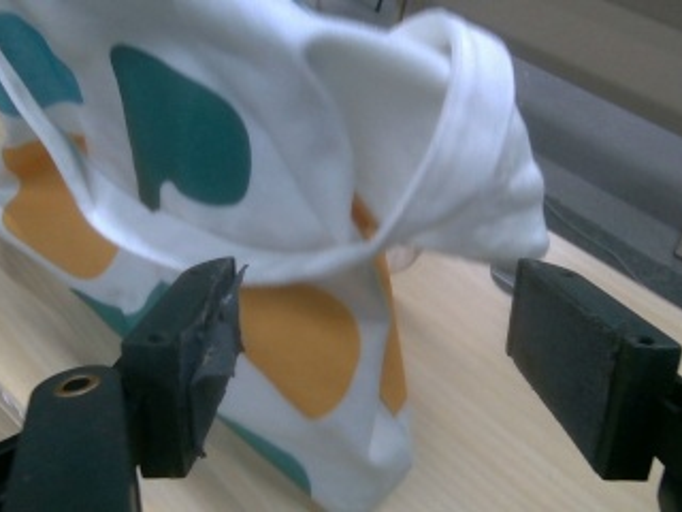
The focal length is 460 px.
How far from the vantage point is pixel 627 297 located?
1.349 ft

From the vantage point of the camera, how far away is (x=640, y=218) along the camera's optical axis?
1.358 metres

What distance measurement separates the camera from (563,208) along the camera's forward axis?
1.340m

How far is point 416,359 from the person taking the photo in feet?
1.133

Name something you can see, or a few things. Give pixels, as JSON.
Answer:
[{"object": "fabric", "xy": [393, 214]}]

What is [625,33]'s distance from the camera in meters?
1.161

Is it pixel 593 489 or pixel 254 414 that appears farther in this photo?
pixel 593 489

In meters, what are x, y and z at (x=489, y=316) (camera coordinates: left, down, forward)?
(-0.120, 0.050, 0.379)

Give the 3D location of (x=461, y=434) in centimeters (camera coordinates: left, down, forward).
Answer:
(-8.1, 12.0, 31.4)

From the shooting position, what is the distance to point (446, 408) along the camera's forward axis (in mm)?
324

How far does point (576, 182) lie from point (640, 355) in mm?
1538

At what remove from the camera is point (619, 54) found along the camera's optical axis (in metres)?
1.194

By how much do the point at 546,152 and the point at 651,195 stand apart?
1.090ft

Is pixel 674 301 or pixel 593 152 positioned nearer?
pixel 674 301

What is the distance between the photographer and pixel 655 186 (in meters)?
1.464

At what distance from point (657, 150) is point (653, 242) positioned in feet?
1.617

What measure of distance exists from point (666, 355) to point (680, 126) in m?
1.498
